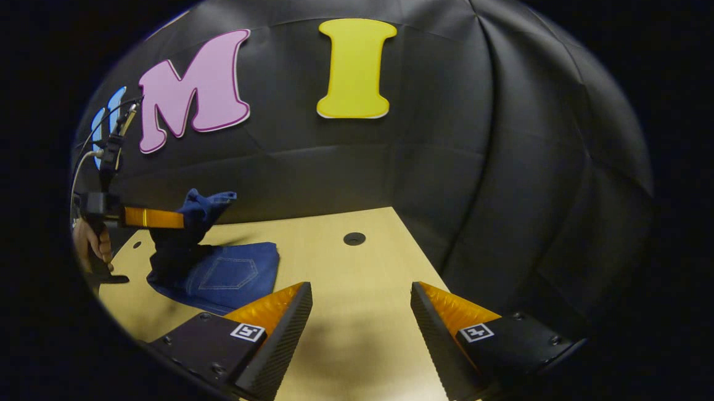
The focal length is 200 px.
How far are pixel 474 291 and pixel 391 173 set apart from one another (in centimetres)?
49.0

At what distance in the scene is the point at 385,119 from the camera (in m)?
0.42

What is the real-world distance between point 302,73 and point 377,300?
1.735 ft

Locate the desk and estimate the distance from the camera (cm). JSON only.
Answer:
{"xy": [355, 267], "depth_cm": 39.1}

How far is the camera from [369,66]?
0.33 meters

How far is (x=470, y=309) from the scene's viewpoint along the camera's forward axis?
0.09 meters

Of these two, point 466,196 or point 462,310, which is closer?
point 462,310

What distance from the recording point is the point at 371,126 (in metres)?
0.43

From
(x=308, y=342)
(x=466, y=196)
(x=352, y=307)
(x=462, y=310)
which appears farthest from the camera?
(x=466, y=196)

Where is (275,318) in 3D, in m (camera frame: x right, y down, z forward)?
(-0.046, 0.077, 0.087)

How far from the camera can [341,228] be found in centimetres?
51.6

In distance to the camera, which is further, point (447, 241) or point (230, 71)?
point (447, 241)

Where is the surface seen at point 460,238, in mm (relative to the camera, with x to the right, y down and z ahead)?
(319, 134, 537)

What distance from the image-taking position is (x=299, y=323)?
10.0cm

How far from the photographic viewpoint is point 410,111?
0.42 meters

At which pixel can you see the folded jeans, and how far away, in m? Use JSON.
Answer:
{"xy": [229, 273], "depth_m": 0.319}

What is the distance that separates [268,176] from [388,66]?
41.4cm

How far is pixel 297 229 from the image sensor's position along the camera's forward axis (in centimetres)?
51.3

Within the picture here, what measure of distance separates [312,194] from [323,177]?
67 mm
